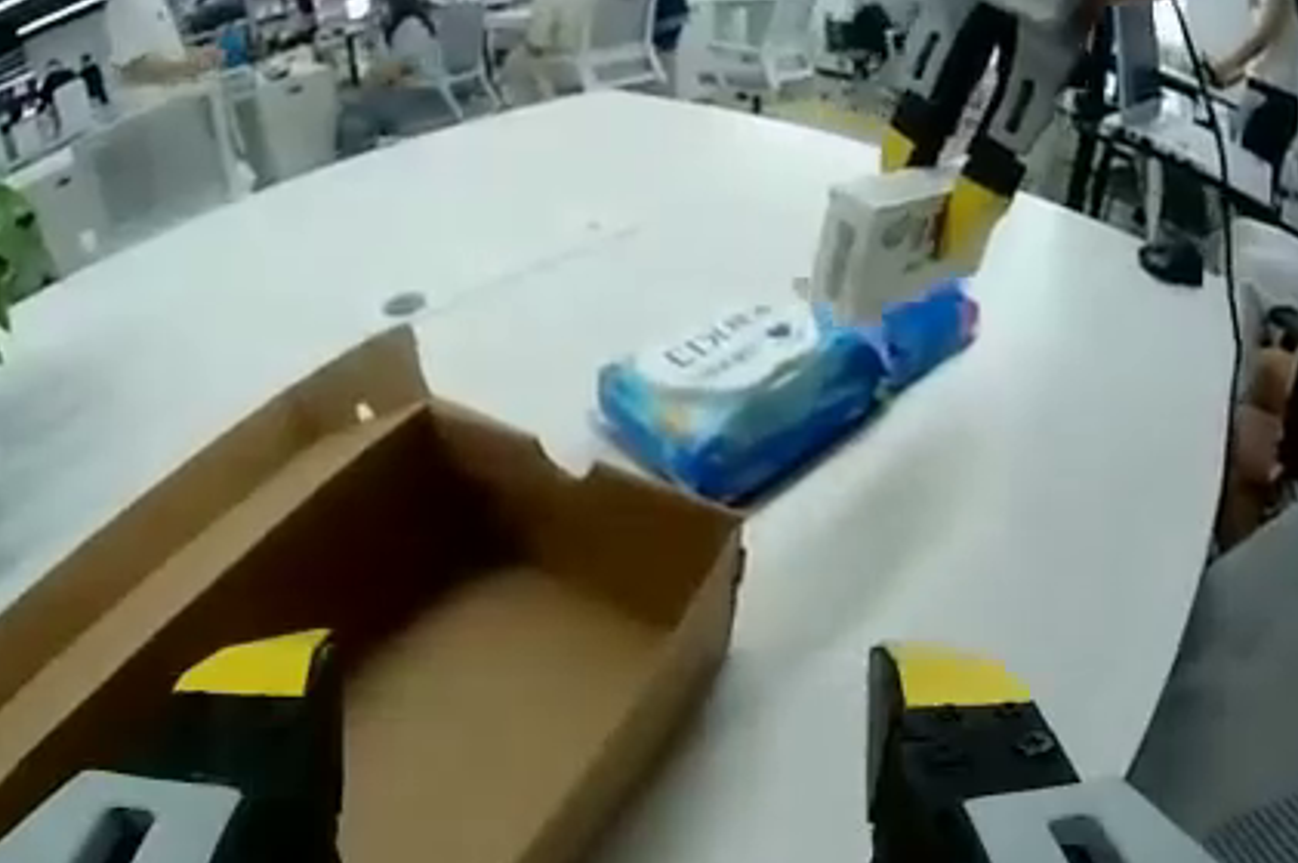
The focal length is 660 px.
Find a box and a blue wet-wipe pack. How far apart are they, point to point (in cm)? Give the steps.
Box: at (531, 617), depth ≈ 29.0 cm
Blue wet-wipe pack: at (722, 408), depth ≈ 31.7 cm
Gap across the image ≈ 13.4 cm
Depth gap = 31.7 - 29.0 = 2.7 cm
Distance = sqrt(gap across the image^2 + depth gap^2) = sqrt(13.4^2 + 2.7^2) = 13.7 cm
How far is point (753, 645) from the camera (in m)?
0.269
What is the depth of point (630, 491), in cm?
24.3
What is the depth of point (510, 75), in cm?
324.8
